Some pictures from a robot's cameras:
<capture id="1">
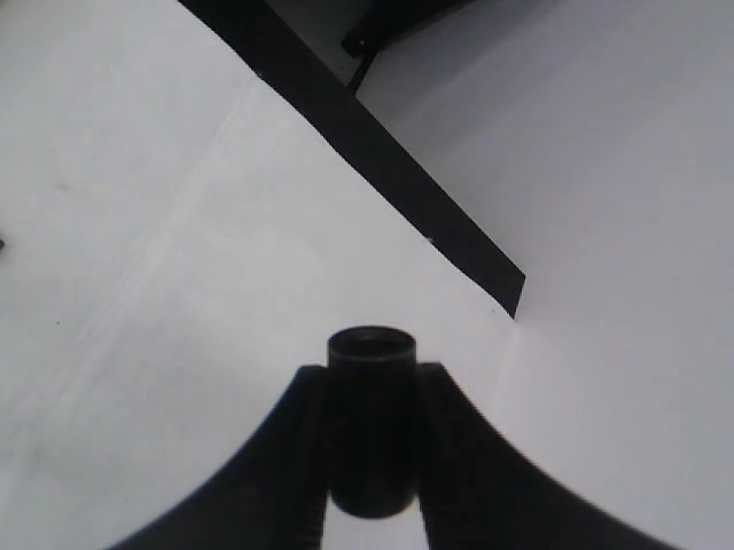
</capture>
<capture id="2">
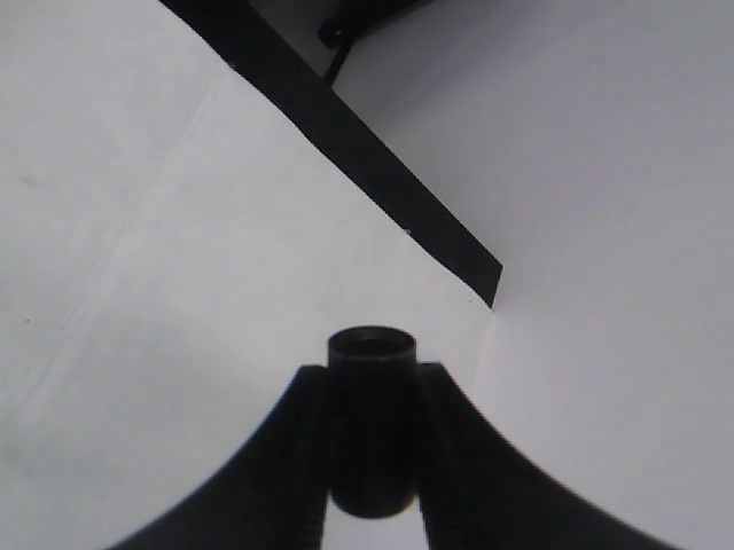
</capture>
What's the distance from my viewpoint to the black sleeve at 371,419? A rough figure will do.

109 mm.

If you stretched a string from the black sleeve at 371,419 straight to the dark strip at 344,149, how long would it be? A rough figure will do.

420 mm.

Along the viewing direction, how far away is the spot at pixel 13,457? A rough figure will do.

311 mm.

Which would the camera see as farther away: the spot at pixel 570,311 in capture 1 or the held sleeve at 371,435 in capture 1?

The spot at pixel 570,311 in capture 1.

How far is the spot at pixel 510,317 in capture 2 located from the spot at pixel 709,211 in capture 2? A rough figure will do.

216 mm.

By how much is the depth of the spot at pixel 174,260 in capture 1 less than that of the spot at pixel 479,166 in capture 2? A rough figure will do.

433 mm.

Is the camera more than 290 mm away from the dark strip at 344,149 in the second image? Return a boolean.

True

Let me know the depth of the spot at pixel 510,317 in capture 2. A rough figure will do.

621 mm.

